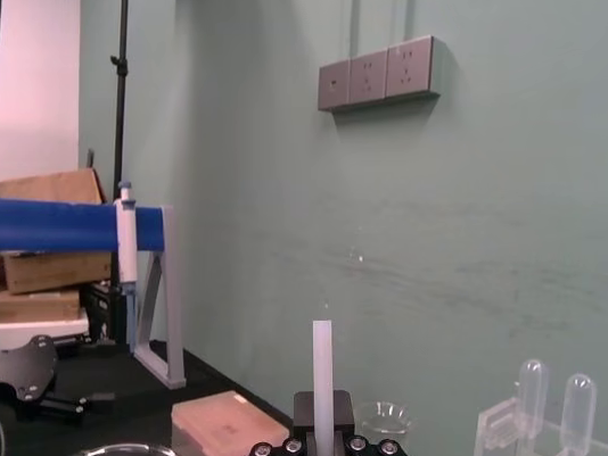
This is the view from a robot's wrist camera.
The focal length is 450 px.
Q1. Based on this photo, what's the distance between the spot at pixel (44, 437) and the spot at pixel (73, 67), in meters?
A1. The distance from the spot at pixel (44, 437) to the spot at pixel (73, 67) is 2.493 m.

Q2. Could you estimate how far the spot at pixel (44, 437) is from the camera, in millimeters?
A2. The spot at pixel (44, 437) lies at roughly 510 mm from the camera.

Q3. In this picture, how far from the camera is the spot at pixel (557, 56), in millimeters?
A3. The spot at pixel (557, 56) appears at a camera distance of 613 mm.

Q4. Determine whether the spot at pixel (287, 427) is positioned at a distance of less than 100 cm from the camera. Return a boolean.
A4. True

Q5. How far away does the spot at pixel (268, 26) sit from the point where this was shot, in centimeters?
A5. Looking through the camera, the spot at pixel (268, 26) is about 112.5 cm away.

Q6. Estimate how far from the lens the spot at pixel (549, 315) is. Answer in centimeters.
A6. The spot at pixel (549, 315) is at a depth of 60.9 cm.

